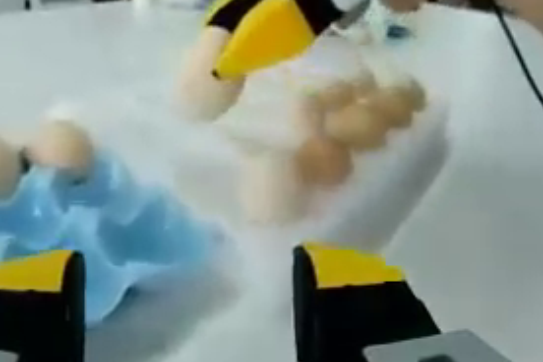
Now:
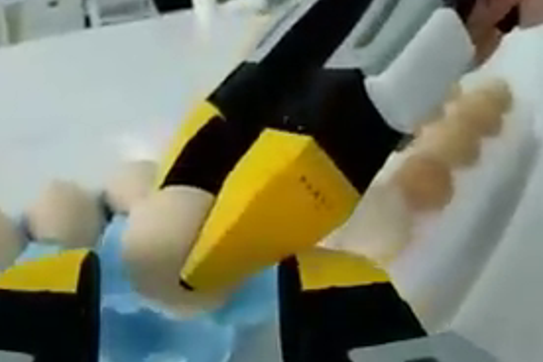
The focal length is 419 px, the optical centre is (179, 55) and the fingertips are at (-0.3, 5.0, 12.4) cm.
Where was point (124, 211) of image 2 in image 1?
[39, 163]
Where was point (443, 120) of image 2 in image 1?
[352, 107]
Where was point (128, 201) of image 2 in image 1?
[43, 155]
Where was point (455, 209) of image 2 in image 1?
[355, 187]
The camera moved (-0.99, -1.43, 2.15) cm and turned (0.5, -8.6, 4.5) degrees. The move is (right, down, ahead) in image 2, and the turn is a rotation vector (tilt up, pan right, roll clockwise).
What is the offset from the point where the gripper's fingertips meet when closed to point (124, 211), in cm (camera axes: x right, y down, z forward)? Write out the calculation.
In image 1: (39, 163)
Lens distortion: large, but it has little effect on this depth
Without the rotation = (39, 163) rotated by (-0.5, 8.6, -4.5) degrees = (114, 171)
Shift in y = 171 - 211 = -40 px
Pixels from centre = 171 - 55 = 116 px
Depth = (focal length · move down - pixels from centre · move ahead) / shift = (419 · (-1.43) - 116 · 2.15) / (-40) = (-599.17 - 249.4) / (-40) = -848.57 / (-40) = 21.2 cm
Right of the camera ≈ -2.9 cm
Down from the camera ≈ 8.3 cm
From the fingertips = (right, down, depth) - fingertips = (-2.9, 8.3, 21.2) - (-0.3, 5.0, 12.4) = (-2.6, 3.3, 8.8) cm
Would the fingertips close on that exact spot? no
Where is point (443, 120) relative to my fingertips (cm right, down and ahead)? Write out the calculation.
In image 1: (352, 107)
Lens distortion: too large to triangulate
Depth ≈ 23.7 cm
Right of the camera ≈ 17.7 cm
Down from the camera ≈ 4.4 cm
From the fingertips = (right, down, depth) - fingertips = (17.7, 4.4, 23.7) - (-0.3, 5.0, 12.4) = (18.0, -0.6, 11.3) cm
Would the fingertips close on that exact spot? no
